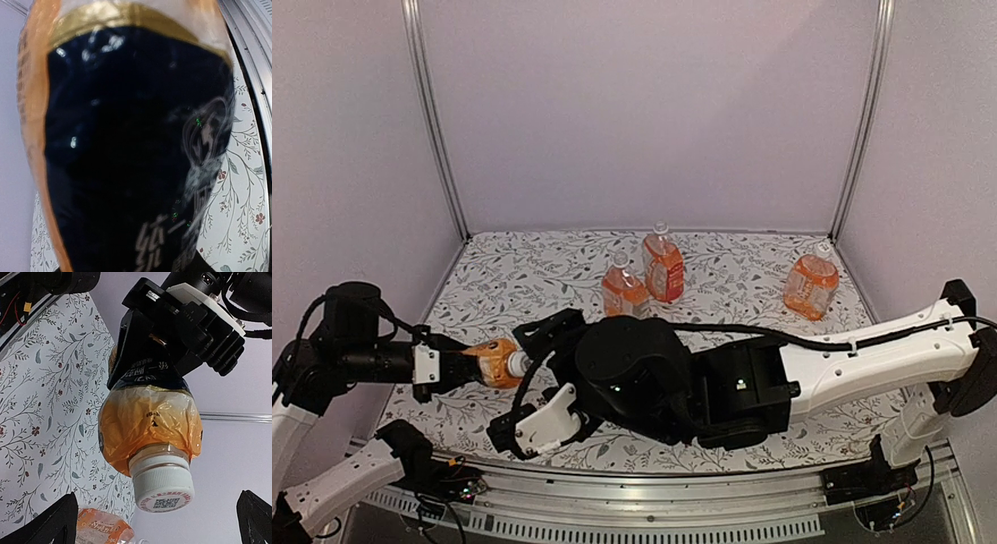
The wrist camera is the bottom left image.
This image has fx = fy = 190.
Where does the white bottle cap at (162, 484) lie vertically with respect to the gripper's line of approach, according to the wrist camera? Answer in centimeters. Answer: up: 2.4
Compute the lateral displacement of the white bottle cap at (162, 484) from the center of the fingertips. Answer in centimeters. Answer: right: 0.2
